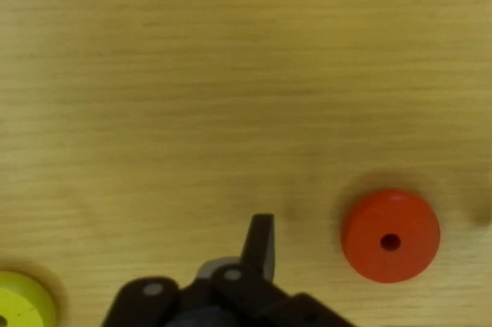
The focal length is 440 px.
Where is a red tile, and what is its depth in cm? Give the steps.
Location: (391, 224)
Edge pixels: (340, 235), (440, 235)
Apparent size = 440 - 340 = 100 px
True size ≈ 3.7 cm
Depth = focal length * true size / apparent size = 440 * 3.7 / 100 = 16.3 cm
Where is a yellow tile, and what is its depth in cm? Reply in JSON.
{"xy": [3, 315], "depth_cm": 17.5}
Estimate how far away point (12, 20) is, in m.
0.147
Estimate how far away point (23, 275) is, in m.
0.179
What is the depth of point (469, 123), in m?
0.161
